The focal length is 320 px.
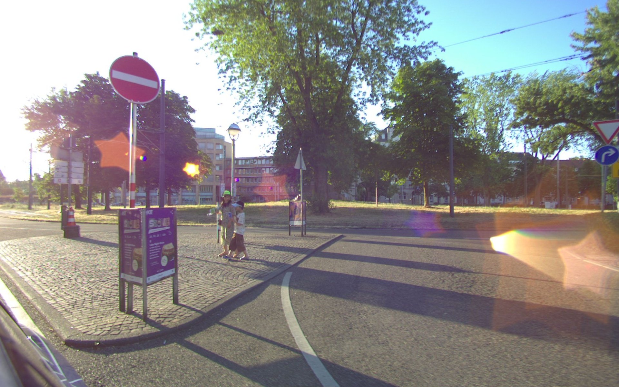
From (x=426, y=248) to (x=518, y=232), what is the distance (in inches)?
362

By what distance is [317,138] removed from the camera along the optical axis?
74.0 ft

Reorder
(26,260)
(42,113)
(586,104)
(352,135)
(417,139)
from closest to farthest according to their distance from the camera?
(26,260)
(352,135)
(417,139)
(586,104)
(42,113)

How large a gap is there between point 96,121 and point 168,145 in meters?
7.98

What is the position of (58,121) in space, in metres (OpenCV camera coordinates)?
(-30.75, -8.66, 40.16)

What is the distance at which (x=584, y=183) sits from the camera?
228ft

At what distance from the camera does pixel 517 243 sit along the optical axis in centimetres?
1024

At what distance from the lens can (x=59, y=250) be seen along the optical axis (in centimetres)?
912

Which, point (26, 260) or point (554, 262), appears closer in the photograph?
point (554, 262)

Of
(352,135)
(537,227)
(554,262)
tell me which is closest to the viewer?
(554,262)

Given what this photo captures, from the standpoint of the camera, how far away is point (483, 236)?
43.0ft

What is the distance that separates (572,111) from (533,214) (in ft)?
42.0

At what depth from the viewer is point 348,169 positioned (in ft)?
74.4

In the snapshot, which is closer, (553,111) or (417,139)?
(417,139)

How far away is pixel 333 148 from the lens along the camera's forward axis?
22.8m

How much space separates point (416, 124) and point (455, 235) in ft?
59.7

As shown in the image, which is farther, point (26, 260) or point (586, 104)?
point (586, 104)

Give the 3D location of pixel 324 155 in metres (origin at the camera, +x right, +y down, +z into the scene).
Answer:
(1.30, -2.40, 21.45)

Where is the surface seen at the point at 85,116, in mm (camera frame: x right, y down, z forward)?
(-24089, -8081, 35419)

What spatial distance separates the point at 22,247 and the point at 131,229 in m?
6.79

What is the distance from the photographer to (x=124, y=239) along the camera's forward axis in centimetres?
1164

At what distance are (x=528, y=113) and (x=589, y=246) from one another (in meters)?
29.6

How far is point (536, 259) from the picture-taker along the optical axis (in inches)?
283
